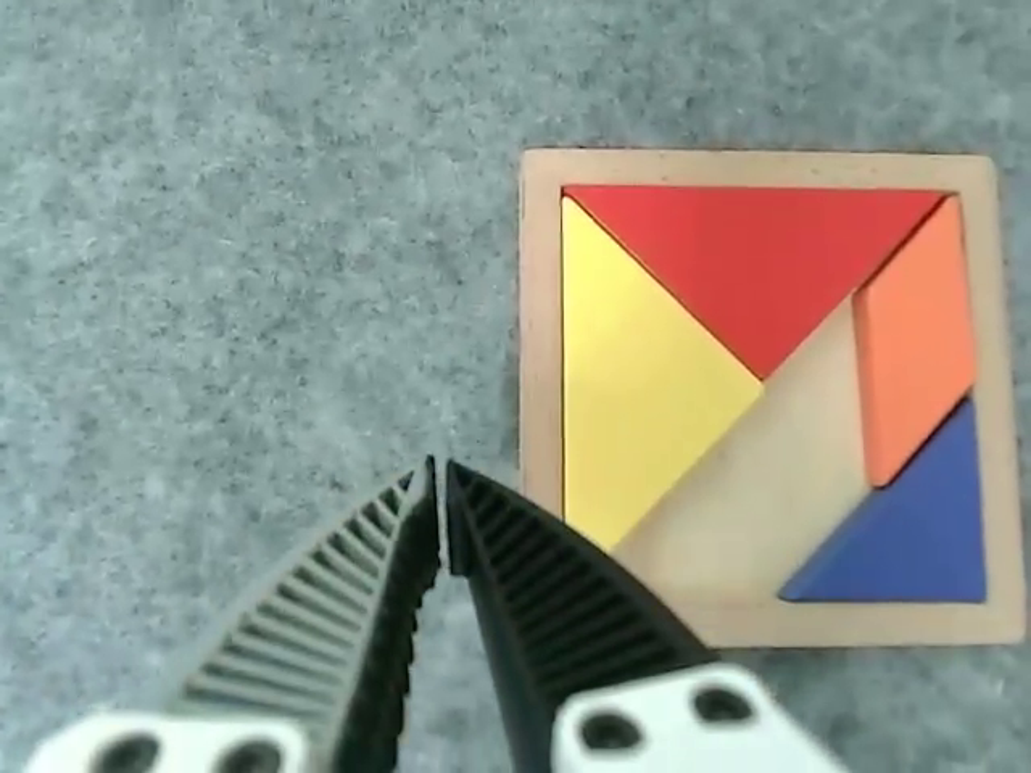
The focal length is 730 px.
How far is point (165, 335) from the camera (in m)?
0.184
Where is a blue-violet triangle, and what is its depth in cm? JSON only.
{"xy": [906, 537], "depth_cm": 17.5}
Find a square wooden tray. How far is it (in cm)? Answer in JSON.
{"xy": [540, 371], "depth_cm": 17.6}
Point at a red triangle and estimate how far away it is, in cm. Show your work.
Pixel: (745, 260)
Edge pixels: (750, 367), (753, 189)
Apparent size = √((753 − 750)² + (367 − 189)²) = 178 px
Actual size ≈ 4.5 cm
Depth = focal length × actual size / apparent size = 730 × 4.5 / 178 = 18.5 cm
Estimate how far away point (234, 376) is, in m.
0.183
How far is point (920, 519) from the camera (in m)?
0.176
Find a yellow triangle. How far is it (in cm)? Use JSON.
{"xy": [632, 382], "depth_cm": 17.5}
